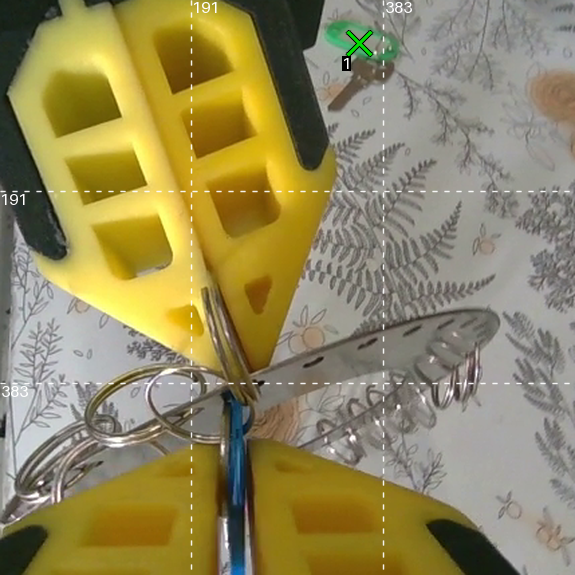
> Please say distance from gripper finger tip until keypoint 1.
Distance from the fingertips to keypoint 1: 30.6 centimetres.
